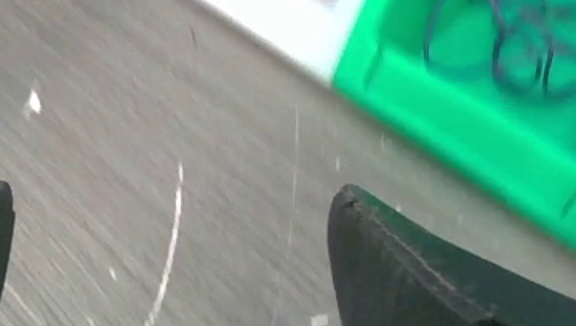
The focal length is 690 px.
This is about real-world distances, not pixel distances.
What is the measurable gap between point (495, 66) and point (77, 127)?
0.672 ft

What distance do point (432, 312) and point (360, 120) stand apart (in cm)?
23.9

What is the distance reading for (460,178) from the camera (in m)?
0.312

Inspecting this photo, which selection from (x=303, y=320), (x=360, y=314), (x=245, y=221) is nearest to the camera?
(x=360, y=314)

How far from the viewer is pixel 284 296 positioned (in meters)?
0.296

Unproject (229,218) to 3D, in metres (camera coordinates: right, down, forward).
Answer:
(-0.027, 0.025, 0.316)

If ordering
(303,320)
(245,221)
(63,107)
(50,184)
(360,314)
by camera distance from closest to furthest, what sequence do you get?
(360,314)
(303,320)
(245,221)
(50,184)
(63,107)

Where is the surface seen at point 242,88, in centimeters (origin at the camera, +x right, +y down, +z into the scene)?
(-2.4, -3.7, 34.8)

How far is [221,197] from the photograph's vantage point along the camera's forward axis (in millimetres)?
321

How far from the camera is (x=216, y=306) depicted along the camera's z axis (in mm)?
298

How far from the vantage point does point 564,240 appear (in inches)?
10.54

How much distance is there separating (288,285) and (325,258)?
19 millimetres

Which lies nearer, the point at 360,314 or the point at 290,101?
the point at 360,314

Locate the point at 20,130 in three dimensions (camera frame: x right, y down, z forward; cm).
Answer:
(-14.4, -1.7, 35.4)

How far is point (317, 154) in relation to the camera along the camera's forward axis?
0.326 m

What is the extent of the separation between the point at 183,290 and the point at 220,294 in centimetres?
1.7

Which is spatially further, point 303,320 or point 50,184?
point 50,184

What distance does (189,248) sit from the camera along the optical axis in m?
0.311

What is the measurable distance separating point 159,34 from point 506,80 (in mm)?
176

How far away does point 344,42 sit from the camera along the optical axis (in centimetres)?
29.7

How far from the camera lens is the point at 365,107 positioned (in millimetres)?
302

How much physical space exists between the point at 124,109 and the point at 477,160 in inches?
6.87

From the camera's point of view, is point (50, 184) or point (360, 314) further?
point (50, 184)
